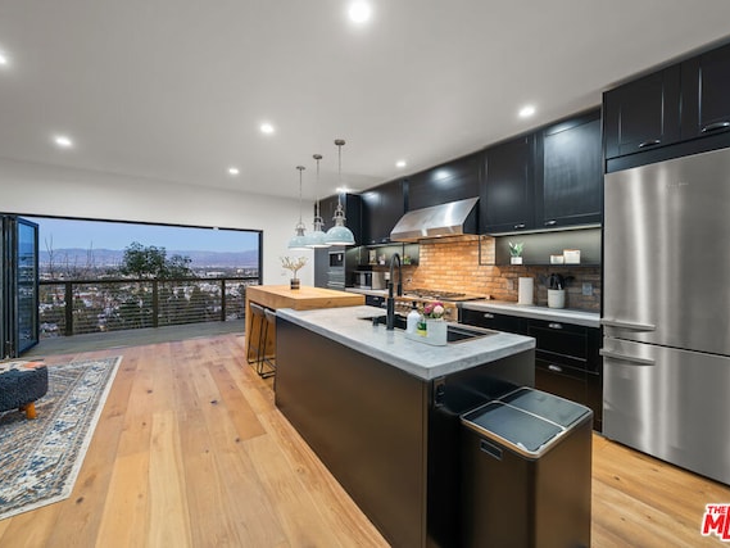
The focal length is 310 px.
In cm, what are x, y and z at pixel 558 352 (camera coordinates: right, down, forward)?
(165, 67, 273)

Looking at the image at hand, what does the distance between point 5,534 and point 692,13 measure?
4418 millimetres

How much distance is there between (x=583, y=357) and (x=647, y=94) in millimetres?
1973

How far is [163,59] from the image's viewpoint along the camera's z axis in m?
2.05

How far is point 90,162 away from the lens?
411cm

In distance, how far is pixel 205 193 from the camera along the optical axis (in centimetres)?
547

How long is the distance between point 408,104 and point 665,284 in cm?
229

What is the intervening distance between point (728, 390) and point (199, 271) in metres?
6.85

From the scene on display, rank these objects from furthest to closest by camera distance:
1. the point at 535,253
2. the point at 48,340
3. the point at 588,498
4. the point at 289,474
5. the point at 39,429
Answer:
the point at 48,340 → the point at 535,253 → the point at 39,429 → the point at 289,474 → the point at 588,498

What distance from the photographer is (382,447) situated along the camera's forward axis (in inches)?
59.8

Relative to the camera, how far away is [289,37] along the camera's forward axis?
1891 millimetres

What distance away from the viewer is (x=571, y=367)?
8.64 ft

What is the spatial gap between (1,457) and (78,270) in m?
4.16

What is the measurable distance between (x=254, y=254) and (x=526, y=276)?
16.1ft

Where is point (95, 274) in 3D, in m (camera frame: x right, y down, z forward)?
(-4.70, 0.00, 5.19)

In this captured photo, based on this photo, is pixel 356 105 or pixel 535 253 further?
pixel 535 253

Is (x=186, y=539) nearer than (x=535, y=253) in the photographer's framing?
Yes

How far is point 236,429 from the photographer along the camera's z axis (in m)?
2.44

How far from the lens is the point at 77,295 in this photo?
5006 mm

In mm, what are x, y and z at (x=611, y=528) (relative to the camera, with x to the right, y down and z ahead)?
(1235, 1283, 1618)

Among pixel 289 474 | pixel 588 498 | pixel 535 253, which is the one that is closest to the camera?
pixel 588 498

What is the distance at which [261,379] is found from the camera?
3.50 metres

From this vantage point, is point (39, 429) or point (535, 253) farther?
point (535, 253)
